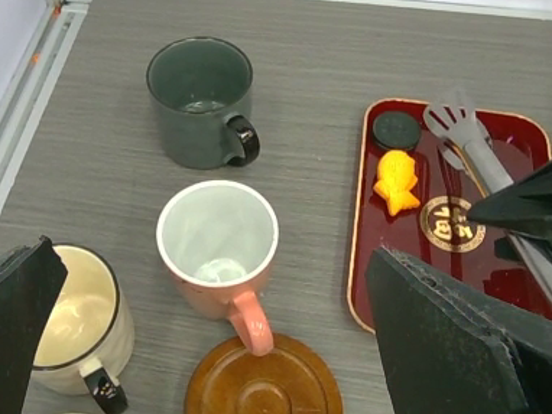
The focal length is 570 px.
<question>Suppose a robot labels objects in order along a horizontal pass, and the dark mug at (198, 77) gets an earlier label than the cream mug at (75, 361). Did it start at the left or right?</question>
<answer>right</answer>
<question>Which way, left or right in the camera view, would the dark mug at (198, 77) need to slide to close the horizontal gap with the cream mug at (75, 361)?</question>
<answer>left</answer>
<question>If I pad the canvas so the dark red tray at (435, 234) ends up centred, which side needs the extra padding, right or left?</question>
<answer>right</answer>
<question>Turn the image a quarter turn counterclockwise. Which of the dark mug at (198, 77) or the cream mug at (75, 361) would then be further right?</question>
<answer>the cream mug</answer>
